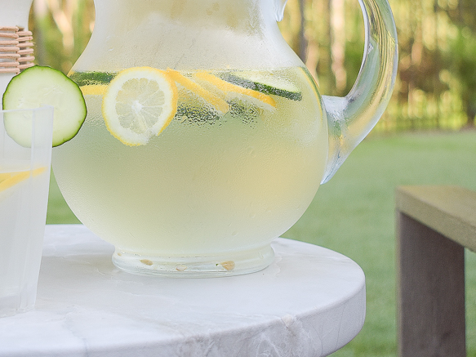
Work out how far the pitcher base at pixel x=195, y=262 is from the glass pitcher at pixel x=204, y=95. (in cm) 10.8 cm
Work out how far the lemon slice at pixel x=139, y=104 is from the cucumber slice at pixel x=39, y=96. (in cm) 6.2 cm
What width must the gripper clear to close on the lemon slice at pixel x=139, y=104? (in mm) 50 mm
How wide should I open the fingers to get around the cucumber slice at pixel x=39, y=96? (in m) 0.050 m
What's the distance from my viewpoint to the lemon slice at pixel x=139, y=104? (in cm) 79.6 cm
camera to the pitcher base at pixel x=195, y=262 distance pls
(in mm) 814 mm
